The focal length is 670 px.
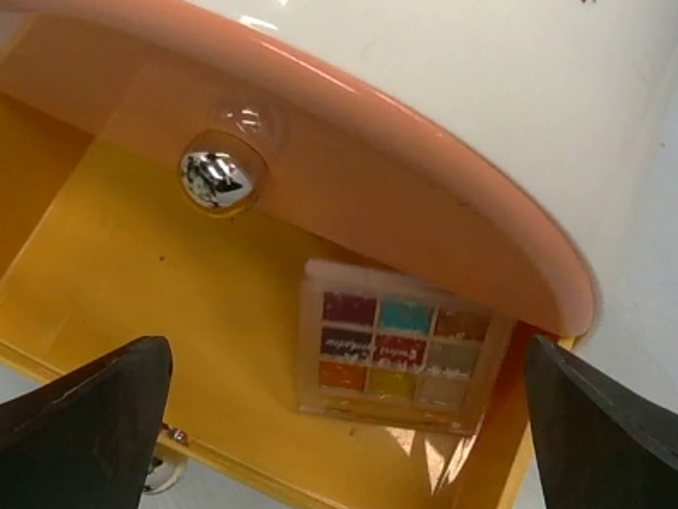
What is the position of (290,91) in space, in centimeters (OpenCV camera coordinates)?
(-1.0, -3.4, 14.4)

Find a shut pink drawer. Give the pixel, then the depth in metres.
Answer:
(271,136), 0.165 metres

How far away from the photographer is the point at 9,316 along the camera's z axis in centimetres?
28.1

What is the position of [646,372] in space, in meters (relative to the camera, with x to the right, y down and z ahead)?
(0.172, 0.066, 0.363)

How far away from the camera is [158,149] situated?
0.682ft

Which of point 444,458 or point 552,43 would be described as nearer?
point 552,43

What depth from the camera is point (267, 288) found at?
0.922 ft

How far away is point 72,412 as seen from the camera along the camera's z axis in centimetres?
10.5

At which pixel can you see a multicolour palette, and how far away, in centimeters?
(401, 345), 25.0 centimeters

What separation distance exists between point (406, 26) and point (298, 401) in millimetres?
165

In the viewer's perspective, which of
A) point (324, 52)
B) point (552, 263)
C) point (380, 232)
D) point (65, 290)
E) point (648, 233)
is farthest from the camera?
point (648, 233)

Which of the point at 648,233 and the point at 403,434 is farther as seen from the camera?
the point at 648,233

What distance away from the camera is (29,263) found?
28.8 centimetres

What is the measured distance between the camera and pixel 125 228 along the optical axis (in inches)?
11.48

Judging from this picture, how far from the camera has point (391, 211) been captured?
0.571 feet

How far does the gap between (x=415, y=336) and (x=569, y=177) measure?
0.357 feet

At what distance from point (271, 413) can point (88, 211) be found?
0.388 feet

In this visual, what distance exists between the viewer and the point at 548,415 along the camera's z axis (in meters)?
0.129

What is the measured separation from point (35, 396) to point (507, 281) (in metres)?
0.120
